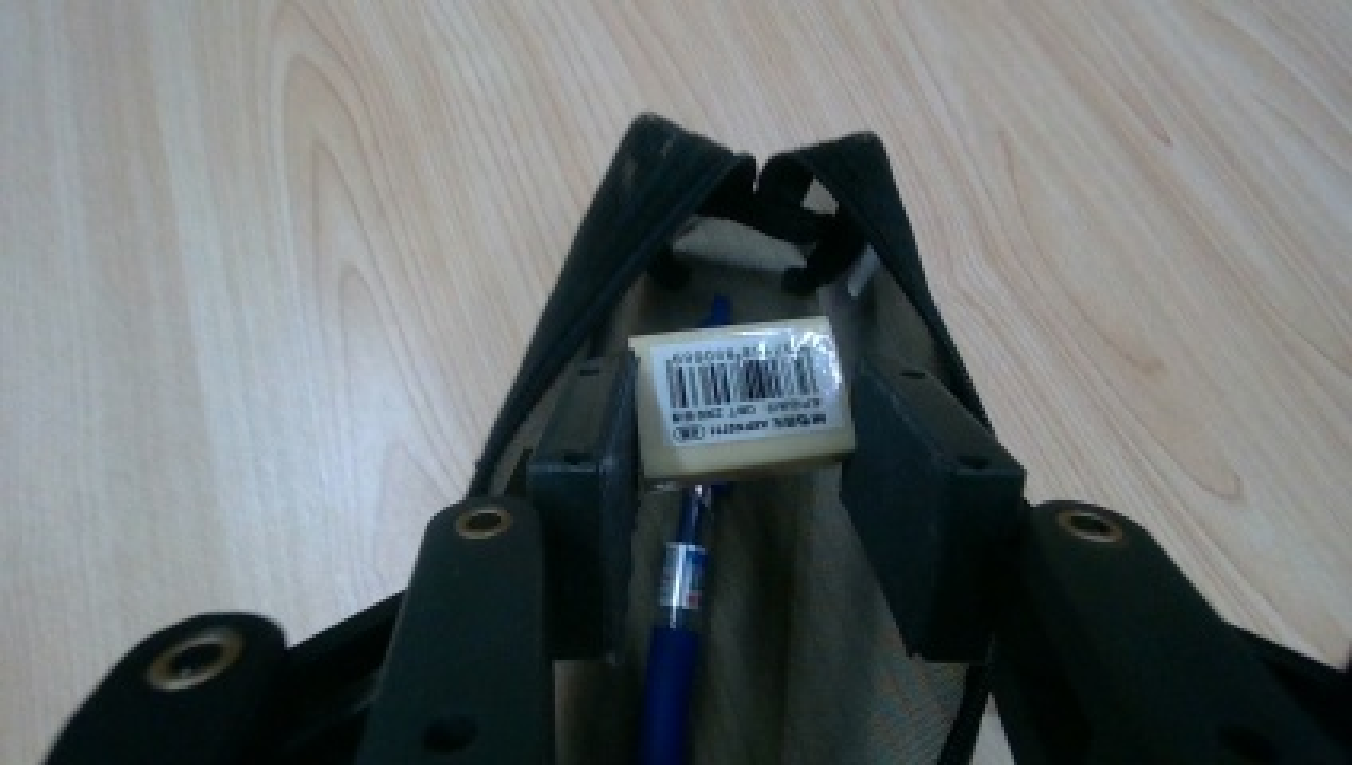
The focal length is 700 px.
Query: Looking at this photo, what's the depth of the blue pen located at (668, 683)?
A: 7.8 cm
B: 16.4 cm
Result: B
